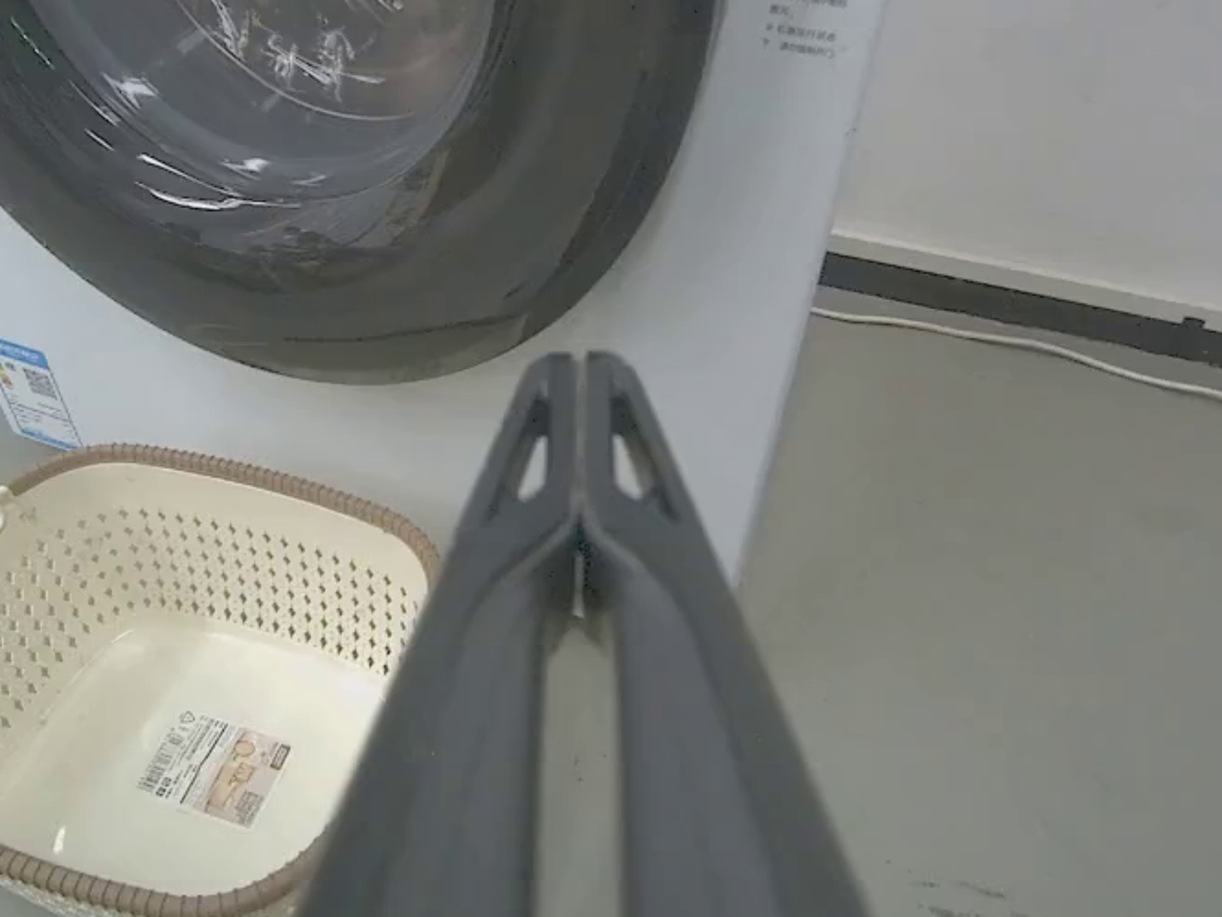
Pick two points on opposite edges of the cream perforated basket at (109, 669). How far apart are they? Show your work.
Actual size ~ 25.2 cm
Edges: (15, 890), (201, 456)
Size in the image = sqrt((201 - 15)**2 + (890 - 456)**2) = 472 px
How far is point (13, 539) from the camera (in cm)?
55.4
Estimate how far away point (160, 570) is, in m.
0.623
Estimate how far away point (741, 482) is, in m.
0.504
